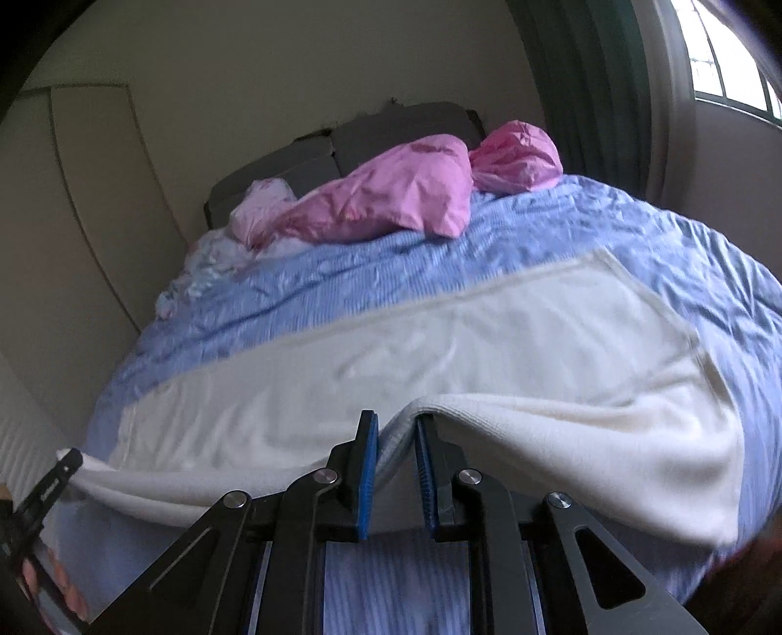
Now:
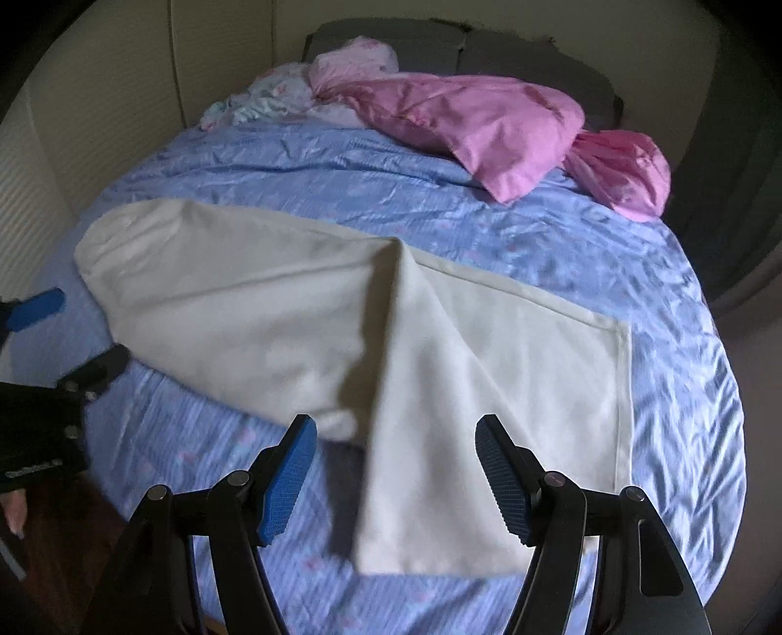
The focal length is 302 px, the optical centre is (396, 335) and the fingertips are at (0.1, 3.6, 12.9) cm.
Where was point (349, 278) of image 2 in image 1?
[396, 341]
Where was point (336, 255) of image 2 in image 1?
[373, 332]
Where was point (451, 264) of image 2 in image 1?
[461, 291]
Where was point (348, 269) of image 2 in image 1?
[391, 336]
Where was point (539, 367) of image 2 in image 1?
[572, 309]
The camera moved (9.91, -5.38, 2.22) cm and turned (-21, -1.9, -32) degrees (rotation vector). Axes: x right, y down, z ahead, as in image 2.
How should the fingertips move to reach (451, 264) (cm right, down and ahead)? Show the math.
Match in image 1: (461, 291)
Lens distortion: small
Without the rotation = (461, 291) rotated by (21, 1.9, 32) degrees = (526, 223)
Disparity in x = 526 − 451 = 75 px
Pixels from centre = 526 − 396 = 130 px
Depth = (focal length × move right − pixels from centre × move ahead) / disparity = (302 × 9.91 − 130 × 2.22) / 75 = (2992.82 − 288.6) / 75 = 2704.22 / 75 = 36.1 cm
Right of the camera ≈ 6.8 cm
Down from the camera ≈ -8.8 cm
From the fingertips = (right, down, depth) − fingertips = (6.8, -8.8, 36.1) − (0.1, 3.6, 12.9) = (6.7, -12.4, 23.2) cm
Is that point where the fingertips would close? no
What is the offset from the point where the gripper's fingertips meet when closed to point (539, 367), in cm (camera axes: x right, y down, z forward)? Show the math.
Match in image 1: (572, 309)
Lens distortion: too large to triangulate
Depth by eye ≈ 29.8 cm
Right of the camera ≈ 15.4 cm
Down from the camera ≈ 3.4 cm
From the fingertips = (right, down, depth) − fingertips = (15.4, 3.4, 29.8) − (0.1, 3.6, 12.9) = (15.3, -0.2, 16.9) cm
Is that point where the fingertips would close? no
